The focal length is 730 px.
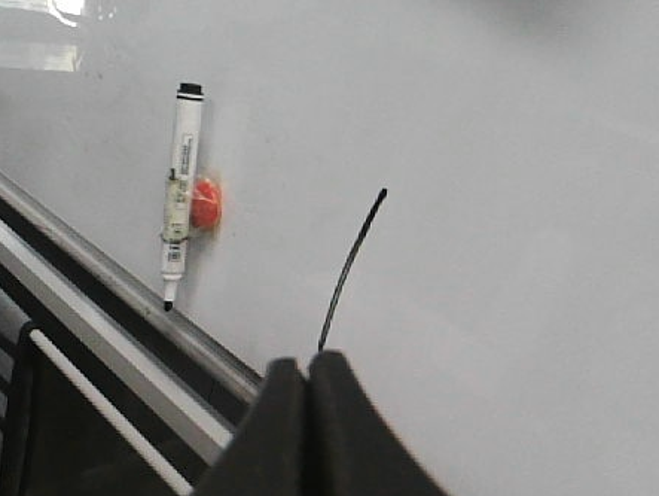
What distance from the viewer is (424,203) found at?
0.329 metres

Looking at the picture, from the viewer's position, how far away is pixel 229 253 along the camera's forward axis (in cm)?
42.7

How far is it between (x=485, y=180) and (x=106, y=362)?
0.333 meters

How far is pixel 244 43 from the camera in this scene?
40.0 cm

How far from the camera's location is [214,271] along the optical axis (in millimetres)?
439

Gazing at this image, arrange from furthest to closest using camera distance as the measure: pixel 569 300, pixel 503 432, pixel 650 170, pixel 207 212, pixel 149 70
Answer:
pixel 149 70 > pixel 207 212 > pixel 503 432 > pixel 569 300 > pixel 650 170

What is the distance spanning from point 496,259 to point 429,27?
0.346 feet

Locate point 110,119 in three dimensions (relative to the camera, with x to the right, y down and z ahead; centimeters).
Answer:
(-15.3, -8.9, 50.3)

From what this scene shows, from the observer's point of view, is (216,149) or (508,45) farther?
(216,149)

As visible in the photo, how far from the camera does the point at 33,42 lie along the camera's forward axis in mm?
573

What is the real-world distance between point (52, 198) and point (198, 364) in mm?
214

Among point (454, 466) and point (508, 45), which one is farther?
point (454, 466)

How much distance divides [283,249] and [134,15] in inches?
7.86

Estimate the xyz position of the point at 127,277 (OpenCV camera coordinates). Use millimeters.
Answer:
(-141, 21, 506)

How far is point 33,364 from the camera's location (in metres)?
0.636

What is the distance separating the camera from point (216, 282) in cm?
43.9

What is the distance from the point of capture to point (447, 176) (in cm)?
31.9

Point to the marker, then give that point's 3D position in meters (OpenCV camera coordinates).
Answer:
[180,195], at (-0.087, -0.030, 0.422)
